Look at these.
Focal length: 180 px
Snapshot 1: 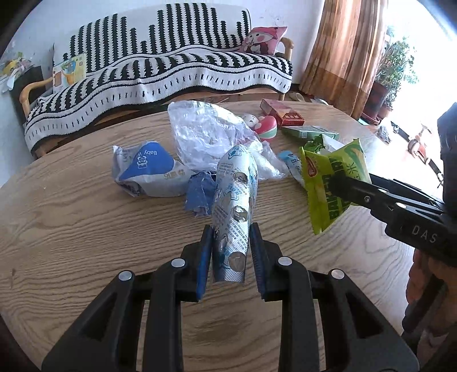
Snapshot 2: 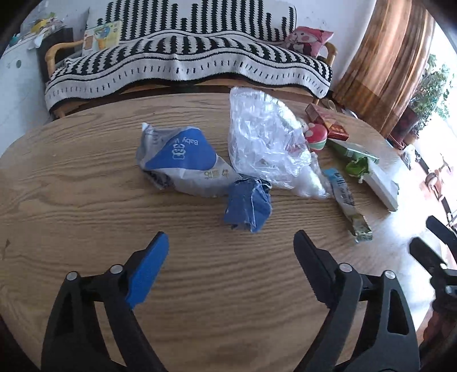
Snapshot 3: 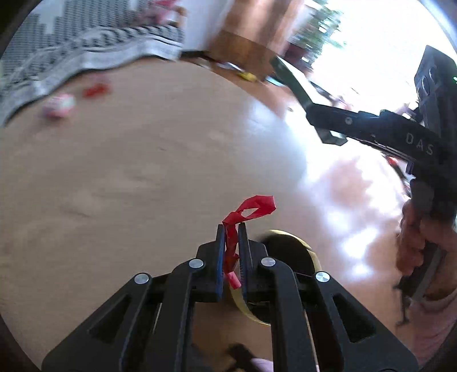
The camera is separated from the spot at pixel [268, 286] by 0.066 metres.
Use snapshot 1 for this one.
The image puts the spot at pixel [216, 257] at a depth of 0.093 metres.
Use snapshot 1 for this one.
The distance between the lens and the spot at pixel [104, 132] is 0.273 metres.
